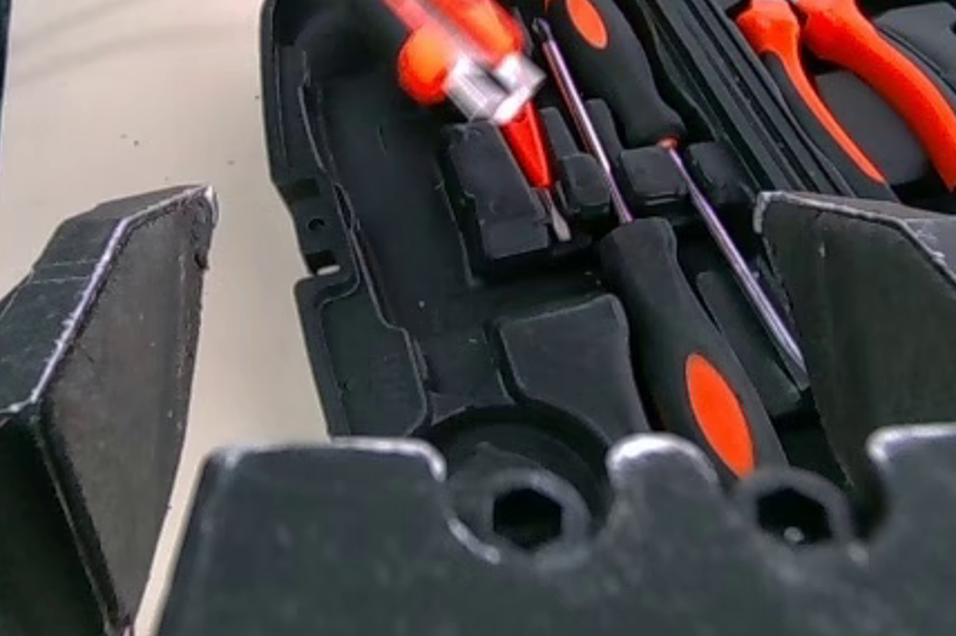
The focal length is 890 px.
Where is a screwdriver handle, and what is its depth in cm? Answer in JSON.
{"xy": [704, 400], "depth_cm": 21.7}
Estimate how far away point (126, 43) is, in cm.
34.8
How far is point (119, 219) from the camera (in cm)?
7.7
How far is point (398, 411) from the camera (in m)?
0.221
